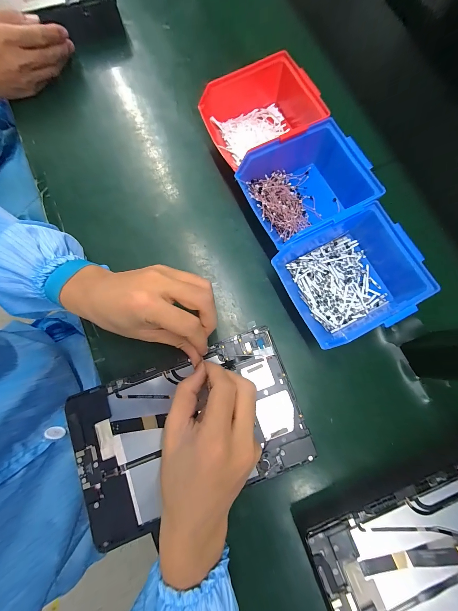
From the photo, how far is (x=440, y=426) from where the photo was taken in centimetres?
27.8

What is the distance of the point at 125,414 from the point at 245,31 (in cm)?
59.7

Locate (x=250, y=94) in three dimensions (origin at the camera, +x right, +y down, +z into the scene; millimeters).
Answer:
(30, -298, 340)

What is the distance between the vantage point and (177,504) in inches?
7.24

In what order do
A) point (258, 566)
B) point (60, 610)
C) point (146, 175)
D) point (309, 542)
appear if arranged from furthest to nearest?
point (60, 610) > point (146, 175) > point (258, 566) > point (309, 542)

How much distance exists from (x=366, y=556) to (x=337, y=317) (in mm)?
243

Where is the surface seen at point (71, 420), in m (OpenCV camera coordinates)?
(-0.169, 0.123, 0.258)

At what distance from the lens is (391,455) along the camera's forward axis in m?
0.270

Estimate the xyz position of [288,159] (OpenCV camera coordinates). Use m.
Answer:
(0.079, -0.194, 0.322)

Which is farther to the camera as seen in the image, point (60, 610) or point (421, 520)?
point (60, 610)

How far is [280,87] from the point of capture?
34.9 centimetres

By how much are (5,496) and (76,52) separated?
24.18 inches

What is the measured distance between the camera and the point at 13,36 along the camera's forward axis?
32.2 centimetres

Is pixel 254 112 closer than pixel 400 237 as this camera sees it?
No

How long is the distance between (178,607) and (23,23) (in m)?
0.661

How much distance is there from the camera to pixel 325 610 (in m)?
0.249

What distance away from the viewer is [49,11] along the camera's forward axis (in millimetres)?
369

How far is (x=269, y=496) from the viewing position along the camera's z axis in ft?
0.899

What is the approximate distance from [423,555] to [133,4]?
0.862 m

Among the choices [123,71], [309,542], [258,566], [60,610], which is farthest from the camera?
[60,610]

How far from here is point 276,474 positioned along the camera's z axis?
0.834ft

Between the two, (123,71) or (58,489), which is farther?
(123,71)

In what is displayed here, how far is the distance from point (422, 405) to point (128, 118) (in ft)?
1.877
